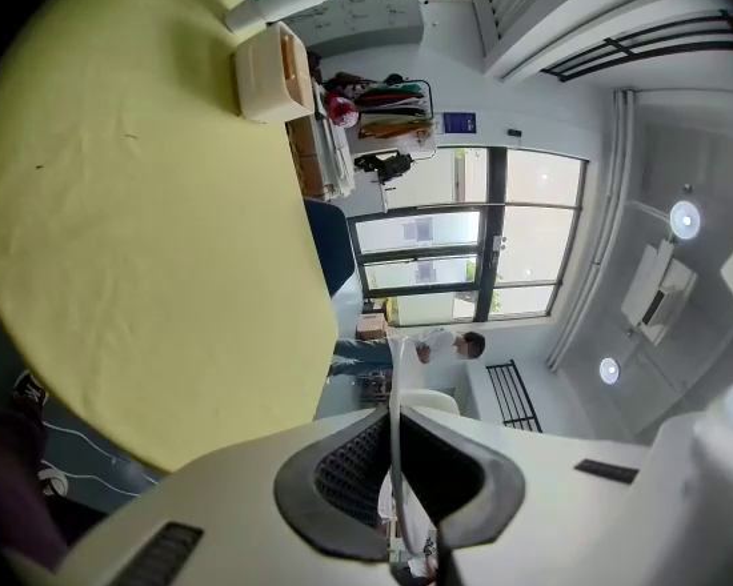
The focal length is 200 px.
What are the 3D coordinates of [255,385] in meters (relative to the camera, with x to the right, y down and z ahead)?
(-0.231, 0.184, 0.365)

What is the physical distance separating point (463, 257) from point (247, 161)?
12.476ft

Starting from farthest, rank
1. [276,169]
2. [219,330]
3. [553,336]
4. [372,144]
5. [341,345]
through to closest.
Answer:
[553,336], [372,144], [341,345], [276,169], [219,330]

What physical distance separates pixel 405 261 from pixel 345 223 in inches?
121.77

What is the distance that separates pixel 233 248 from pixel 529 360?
6288 millimetres

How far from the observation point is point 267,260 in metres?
0.46

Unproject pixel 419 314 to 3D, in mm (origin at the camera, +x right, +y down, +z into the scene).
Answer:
(1170, 486, 4363)

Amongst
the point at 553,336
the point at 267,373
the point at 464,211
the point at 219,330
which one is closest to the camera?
the point at 219,330

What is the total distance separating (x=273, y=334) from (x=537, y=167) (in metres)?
4.26

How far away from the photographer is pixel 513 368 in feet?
13.60

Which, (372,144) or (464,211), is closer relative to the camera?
(372,144)

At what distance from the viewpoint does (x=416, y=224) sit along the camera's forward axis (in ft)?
11.07

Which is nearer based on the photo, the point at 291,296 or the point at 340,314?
the point at 291,296

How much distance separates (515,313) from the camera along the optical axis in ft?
13.12

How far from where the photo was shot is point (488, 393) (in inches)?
147.07

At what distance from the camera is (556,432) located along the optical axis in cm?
257.5

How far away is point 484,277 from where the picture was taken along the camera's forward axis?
3635mm

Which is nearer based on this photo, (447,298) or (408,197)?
(408,197)

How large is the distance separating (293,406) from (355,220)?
3.39 metres

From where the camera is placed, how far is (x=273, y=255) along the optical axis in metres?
0.48

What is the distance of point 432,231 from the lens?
339.1cm

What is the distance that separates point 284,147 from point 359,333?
3159mm

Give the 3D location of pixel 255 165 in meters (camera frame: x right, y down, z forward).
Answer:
(-0.261, -0.296, 0.407)
